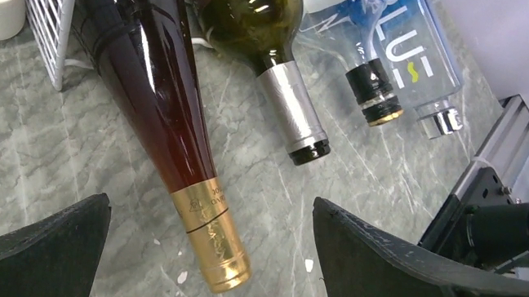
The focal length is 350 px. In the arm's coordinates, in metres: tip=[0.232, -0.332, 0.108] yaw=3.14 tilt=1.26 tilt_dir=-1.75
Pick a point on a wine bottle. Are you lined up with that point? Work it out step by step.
Wine bottle: at (130, 28)
Going straight down, the gripper lands at: (146, 230)
Gap right in the image ≈ -0.036 m
Gap up in the image ≈ 0.094 m
Image right, in the arm's axes = (cos(yaw), sin(yaw)) = (cos(3.14), sin(3.14)) = (-1.000, 0.002)
Image up, in the arm's axes = (-sin(yaw), cos(yaw)) = (-0.002, -1.000)
Move = gap right · image right + gap up · image up = -0.036 · (-1.000, 0.002) + 0.094 · (-0.002, -1.000) = (0.036, -0.094) m
New position = tip + move = (0.232, -0.332) + (0.036, -0.094) = (0.268, -0.426) m
Length of the move = √(0.036² + (-0.094)²) = 0.101 m
Lined up (within 0.02 m)? 0.101 ≥ 0.02, so no
